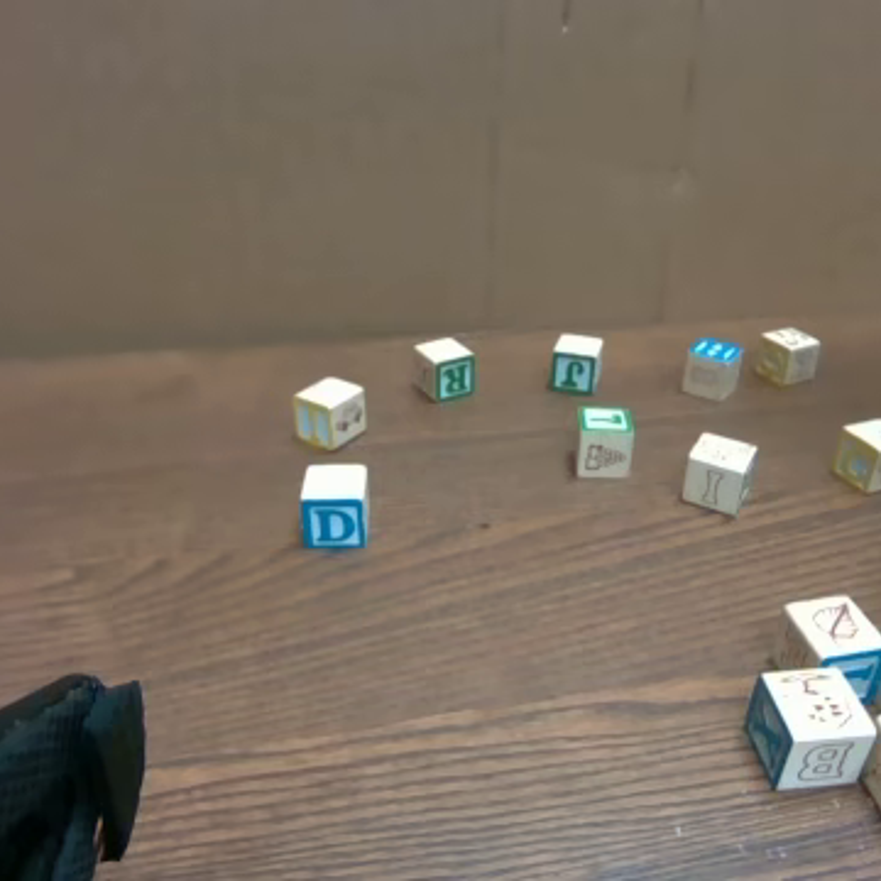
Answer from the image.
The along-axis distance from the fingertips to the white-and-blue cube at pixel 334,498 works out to 25.5 centimetres.
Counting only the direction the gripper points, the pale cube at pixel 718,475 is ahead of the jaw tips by 29.8 centimetres.
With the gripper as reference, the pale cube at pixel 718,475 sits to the right.
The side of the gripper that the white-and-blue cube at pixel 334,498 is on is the left.
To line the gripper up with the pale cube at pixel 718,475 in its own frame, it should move 11.1 centimetres to the right and 12.8 centimetres down.
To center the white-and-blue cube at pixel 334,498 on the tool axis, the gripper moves 8.1 centimetres to the left and 11.6 centimetres down.
